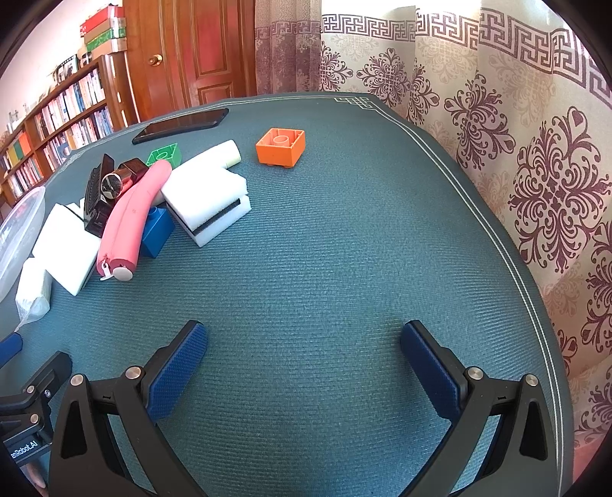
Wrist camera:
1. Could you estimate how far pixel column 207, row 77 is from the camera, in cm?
Maybe 87.9 cm.
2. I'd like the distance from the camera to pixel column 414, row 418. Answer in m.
Pixel column 414, row 418 sits about 0.081 m away.
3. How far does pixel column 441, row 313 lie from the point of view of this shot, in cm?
It's about 11.3 cm away.
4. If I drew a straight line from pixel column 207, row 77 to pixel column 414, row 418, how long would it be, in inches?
approx 54.6 in
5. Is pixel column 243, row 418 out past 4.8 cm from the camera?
yes
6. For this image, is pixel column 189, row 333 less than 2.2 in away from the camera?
no
